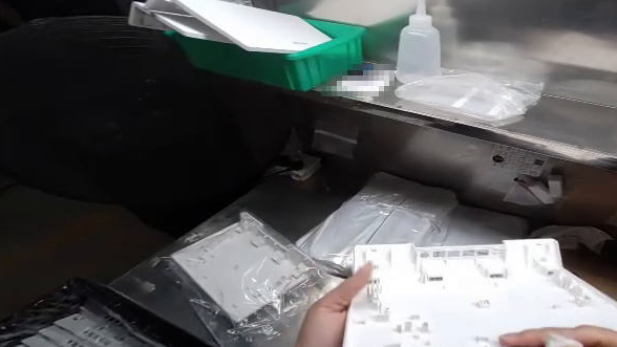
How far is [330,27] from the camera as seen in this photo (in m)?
0.551

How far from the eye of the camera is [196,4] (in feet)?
1.406

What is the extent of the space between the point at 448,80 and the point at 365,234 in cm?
41.2

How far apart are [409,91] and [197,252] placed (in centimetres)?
56.6

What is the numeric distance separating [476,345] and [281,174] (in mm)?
750

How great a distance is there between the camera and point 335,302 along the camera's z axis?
0.271m

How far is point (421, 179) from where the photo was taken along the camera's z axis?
0.797m

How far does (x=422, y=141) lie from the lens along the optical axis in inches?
32.98

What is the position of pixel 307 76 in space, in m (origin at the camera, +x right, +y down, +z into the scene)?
(0.002, -0.183, 0.493)

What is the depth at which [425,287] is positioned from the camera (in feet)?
0.969

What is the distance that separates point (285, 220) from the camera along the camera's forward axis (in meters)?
0.955

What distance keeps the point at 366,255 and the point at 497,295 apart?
0.137 m

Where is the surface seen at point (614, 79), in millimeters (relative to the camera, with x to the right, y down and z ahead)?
(387, -163, 324)

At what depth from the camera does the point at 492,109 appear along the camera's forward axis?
377 millimetres

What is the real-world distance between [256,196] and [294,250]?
325 mm

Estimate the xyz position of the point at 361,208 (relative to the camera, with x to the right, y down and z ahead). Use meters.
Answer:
(0.115, 0.100, 0.713)

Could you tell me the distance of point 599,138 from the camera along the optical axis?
337 mm
